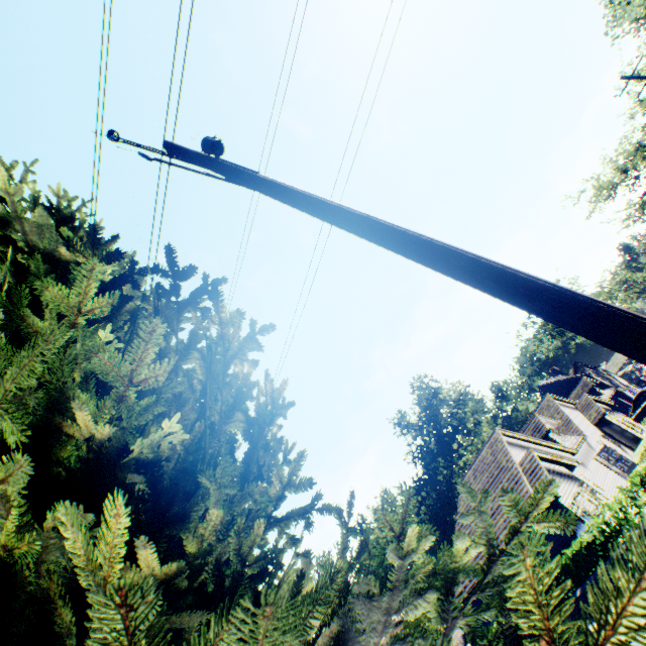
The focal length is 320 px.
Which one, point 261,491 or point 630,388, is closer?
point 261,491

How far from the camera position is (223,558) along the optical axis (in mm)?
1911

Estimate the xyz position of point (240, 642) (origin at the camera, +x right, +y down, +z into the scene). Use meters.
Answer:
(-0.14, 0.56, 0.56)

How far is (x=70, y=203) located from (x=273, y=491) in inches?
212

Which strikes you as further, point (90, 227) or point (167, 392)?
point (90, 227)

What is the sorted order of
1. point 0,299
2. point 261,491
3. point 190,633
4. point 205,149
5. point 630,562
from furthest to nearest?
point 205,149 → point 261,491 → point 0,299 → point 190,633 → point 630,562

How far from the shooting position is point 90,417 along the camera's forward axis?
5.53 feet

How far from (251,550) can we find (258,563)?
0.08m

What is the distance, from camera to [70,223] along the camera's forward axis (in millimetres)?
4953

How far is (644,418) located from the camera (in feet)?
115

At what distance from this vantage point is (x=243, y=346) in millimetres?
2779

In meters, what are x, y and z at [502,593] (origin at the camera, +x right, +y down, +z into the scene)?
(0.77, 1.16, 1.38)

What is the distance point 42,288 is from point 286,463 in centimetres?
245

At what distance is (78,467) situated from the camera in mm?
1669

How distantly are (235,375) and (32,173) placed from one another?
465 cm

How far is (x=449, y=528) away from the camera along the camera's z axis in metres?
66.6

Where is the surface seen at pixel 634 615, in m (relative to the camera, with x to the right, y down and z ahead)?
(0.62, 0.58, 0.64)

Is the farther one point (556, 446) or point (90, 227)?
point (556, 446)

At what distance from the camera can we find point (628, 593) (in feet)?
2.15

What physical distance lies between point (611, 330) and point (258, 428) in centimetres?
243

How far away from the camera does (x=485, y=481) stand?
22562mm

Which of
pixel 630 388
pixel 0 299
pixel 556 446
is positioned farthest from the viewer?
pixel 630 388

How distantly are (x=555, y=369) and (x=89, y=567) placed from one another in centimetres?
7408
